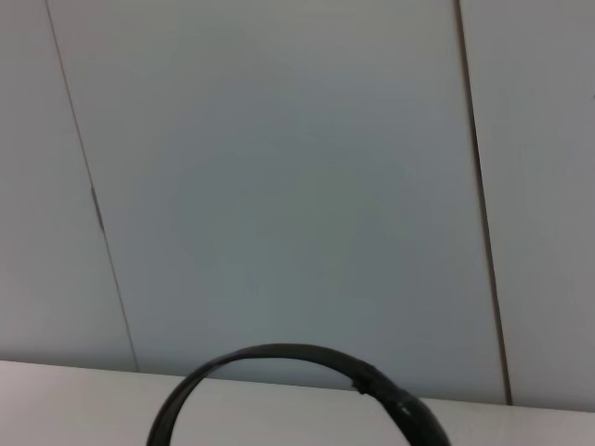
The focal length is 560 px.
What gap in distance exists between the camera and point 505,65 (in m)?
0.37

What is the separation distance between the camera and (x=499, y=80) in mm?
378

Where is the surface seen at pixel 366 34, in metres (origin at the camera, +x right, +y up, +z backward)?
(0.046, 0.139, -0.416)

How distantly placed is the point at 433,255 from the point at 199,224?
22.8cm

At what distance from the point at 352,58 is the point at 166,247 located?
0.886 ft

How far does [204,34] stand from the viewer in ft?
1.59

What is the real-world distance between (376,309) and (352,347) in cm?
4.6

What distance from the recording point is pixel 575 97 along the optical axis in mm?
359

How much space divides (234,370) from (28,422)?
0.20 metres

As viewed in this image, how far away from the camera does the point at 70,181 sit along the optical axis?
605 millimetres

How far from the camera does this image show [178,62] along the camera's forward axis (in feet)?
1.65

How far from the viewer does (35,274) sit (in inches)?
26.43

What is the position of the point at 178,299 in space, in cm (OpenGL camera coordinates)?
(-12.8, -7.7, -57.9)

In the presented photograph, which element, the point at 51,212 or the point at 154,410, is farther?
the point at 51,212

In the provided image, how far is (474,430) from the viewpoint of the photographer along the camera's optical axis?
40.0 centimetres

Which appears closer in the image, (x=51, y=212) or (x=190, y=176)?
(x=190, y=176)

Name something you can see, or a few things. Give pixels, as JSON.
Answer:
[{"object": "handle", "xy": [297, 352]}]
